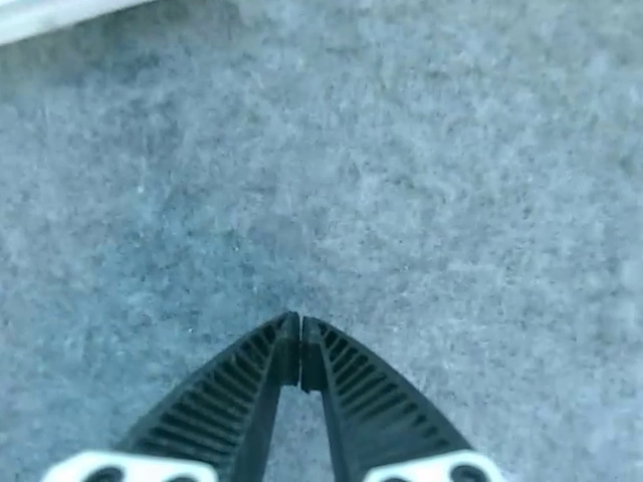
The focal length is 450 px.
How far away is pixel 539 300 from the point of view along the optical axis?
13.8 cm

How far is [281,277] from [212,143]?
51mm

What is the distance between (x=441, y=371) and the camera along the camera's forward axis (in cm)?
13.6

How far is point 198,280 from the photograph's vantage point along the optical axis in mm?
144

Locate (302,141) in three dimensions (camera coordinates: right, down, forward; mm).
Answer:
(-10, -33, 150)

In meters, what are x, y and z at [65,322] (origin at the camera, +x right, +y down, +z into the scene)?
(-0.085, 0.026, 0.144)

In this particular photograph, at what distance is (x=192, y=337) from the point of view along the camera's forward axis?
141 millimetres

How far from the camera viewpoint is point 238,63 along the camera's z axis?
15.6 centimetres

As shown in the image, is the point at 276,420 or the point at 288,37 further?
the point at 288,37

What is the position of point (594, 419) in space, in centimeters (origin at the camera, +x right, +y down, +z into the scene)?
(7.6, 5.2, 13.2)

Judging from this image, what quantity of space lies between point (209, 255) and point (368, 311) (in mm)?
54

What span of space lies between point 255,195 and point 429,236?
2.27 inches

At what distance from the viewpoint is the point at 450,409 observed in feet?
0.441

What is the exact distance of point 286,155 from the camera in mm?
150

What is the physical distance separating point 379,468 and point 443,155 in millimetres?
101

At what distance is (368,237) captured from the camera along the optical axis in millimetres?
144

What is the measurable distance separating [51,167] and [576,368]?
7.05 inches

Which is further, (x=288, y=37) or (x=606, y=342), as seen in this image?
(x=288, y=37)

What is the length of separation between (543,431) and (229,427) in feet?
0.309

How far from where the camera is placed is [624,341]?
0.443 ft
